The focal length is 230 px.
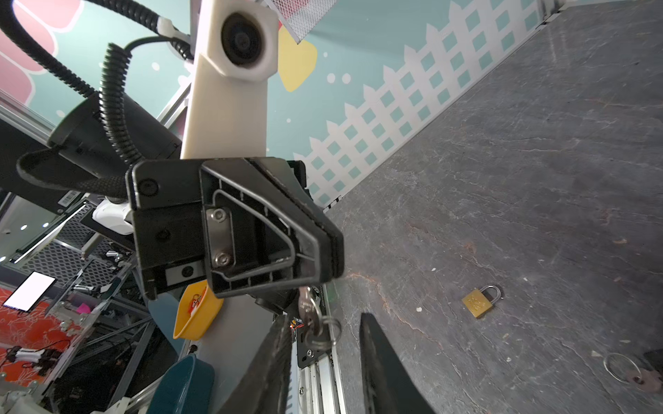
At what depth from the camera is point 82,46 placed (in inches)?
17.42

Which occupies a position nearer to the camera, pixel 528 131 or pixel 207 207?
pixel 207 207

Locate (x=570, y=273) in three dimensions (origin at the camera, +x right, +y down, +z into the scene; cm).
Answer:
(25.8, 6.7, 26.2)

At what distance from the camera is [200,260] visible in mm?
131

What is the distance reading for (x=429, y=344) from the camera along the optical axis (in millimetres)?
312

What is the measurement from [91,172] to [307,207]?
169mm

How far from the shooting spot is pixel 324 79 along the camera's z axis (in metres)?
0.55

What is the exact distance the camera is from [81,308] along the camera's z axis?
2.33 meters

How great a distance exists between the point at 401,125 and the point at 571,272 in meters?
0.47

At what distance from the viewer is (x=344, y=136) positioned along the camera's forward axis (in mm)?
629

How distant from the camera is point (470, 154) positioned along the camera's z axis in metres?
0.43

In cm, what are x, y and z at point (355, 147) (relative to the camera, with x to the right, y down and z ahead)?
(6.5, -15.7, 65.0)

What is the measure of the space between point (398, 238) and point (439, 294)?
121 mm

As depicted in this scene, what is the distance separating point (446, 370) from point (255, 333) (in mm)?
419

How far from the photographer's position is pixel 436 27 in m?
0.53

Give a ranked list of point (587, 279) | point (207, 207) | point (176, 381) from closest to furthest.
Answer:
point (207, 207) < point (587, 279) < point (176, 381)

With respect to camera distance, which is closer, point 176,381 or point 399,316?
point 399,316
